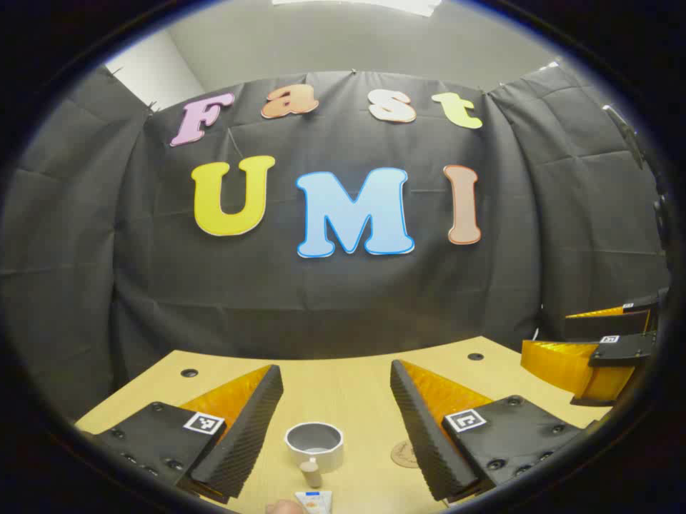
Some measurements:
Question: Between the surface at x=507, y=354 and the surface at x=302, y=133, what's closest to the camera?
(1) the surface at x=302, y=133
(2) the surface at x=507, y=354
Answer: 2

Question: Distance of the surface at x=444, y=245 from the lens?
(1) 72 cm
(2) 144 cm
Answer: 1

Question: What depth would a depth sensor at the camera report for the surface at x=296, y=238?
(1) 496 cm
(2) 70 cm
(3) 258 cm
(4) 134 cm
Answer: 2

Question: Estimate the distance from the camera to the surface at x=288, y=278.
(1) 118 cm
(2) 201 cm
(3) 69 cm
(4) 344 cm
Answer: 3

Question: Between the surface at x=302, y=133 and the surface at x=478, y=123, how far is it?
(1) 145 cm
(2) 16 cm
(3) 70 cm
(4) 33 cm
Answer: 3

